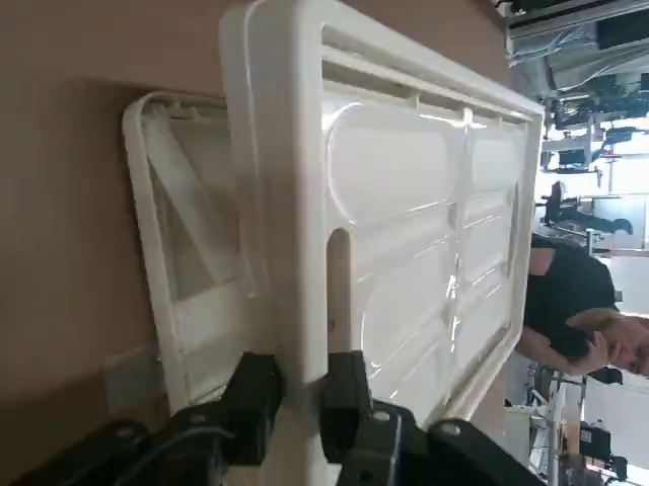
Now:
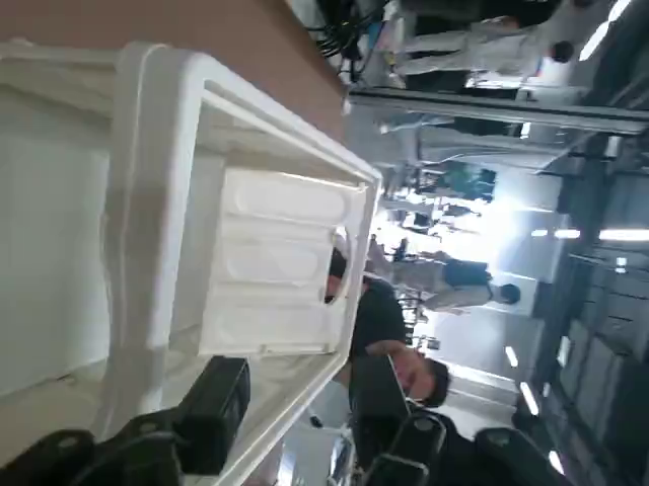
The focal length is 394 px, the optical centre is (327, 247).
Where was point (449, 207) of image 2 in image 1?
[607, 132]
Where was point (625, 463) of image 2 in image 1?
out of view
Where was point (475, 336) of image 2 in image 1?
out of view
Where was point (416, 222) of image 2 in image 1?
[562, 161]
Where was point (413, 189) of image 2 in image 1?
[553, 125]
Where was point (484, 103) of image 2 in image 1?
out of view
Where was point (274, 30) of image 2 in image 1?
out of view
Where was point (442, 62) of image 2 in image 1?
out of view
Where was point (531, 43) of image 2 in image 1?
out of view
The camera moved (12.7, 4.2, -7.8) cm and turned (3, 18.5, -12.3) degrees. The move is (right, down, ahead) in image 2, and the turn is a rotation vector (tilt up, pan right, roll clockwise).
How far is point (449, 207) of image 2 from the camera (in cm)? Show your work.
In image 1: (607, 132)
Lens distortion: small
Without the rotation = (607, 132) rotated by (-3, -18.5, 12.3) degrees = (458, 210)
Disparity in x = 458 - 449 = 9 px, too small to triangulate
Depth by eye ~ 629.5 cm
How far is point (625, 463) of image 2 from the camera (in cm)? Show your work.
In image 1: out of view, so can't triangulate
Depth by eye ~ 423.1 cm
